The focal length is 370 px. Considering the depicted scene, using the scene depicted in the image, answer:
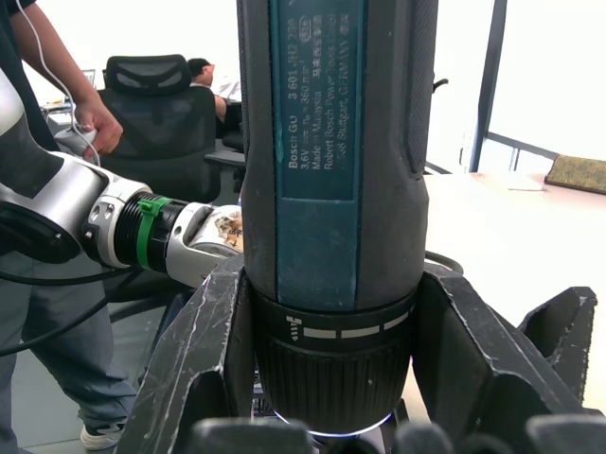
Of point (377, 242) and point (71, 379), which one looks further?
point (71, 379)

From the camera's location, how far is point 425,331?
0.08m

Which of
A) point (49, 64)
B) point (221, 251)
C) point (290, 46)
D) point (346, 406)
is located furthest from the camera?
point (49, 64)

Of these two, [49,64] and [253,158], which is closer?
[253,158]

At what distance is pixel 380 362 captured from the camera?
0.08 m

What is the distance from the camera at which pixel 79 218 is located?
9.69 inches

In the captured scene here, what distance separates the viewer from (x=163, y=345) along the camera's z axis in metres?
0.06

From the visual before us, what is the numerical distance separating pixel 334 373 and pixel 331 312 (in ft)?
0.05

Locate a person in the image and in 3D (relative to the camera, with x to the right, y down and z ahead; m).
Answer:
(57, 67), at (-0.454, -0.291, 0.682)

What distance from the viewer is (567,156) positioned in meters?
0.61

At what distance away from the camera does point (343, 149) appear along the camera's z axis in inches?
2.43

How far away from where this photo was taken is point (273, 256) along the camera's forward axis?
0.228ft

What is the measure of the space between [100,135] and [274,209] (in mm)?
798

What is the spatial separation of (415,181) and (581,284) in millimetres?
357

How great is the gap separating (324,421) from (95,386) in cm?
93.9

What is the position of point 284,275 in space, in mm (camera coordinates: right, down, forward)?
(-3, 9, 70)

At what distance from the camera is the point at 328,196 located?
64mm

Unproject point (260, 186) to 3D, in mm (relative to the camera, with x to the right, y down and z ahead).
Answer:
(-7, -7, 66)
